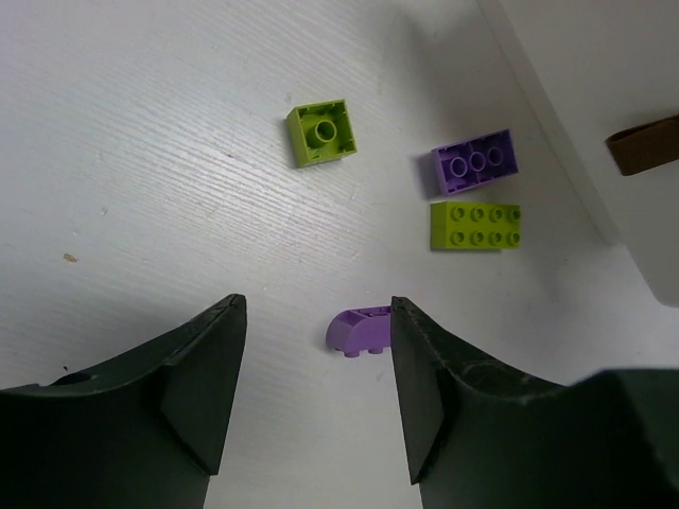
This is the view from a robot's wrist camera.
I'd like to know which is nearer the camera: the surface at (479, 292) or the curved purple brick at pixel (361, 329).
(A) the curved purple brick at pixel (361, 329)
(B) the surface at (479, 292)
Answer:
(A)
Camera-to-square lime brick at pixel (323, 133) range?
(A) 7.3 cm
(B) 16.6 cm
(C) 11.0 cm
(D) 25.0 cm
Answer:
(D)
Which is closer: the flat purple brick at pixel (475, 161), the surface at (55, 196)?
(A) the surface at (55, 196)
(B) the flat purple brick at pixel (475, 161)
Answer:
(A)
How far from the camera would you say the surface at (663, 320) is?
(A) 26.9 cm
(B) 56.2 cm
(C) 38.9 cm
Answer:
(C)
